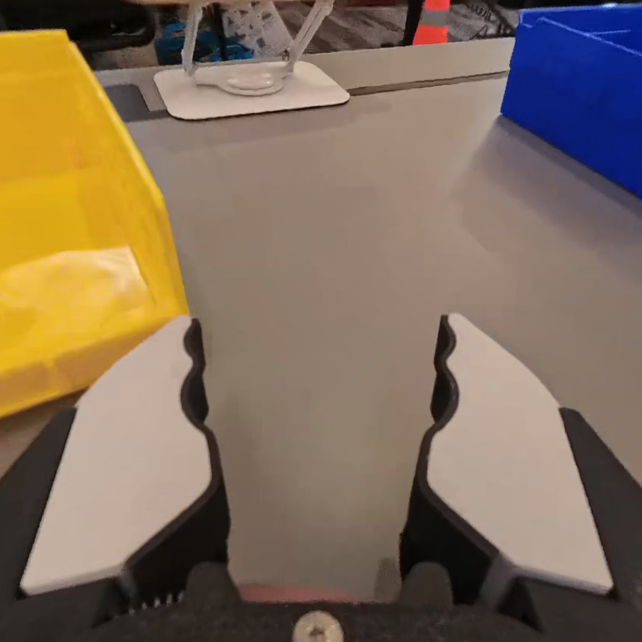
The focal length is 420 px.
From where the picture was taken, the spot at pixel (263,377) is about 24.5 cm away.
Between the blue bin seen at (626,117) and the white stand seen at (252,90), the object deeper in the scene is the white stand.
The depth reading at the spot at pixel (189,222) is 35.3 cm.
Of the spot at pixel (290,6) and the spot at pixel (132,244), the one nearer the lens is the spot at pixel (132,244).
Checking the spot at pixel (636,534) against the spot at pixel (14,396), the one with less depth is the spot at pixel (636,534).
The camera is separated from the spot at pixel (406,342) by 26.9 cm.
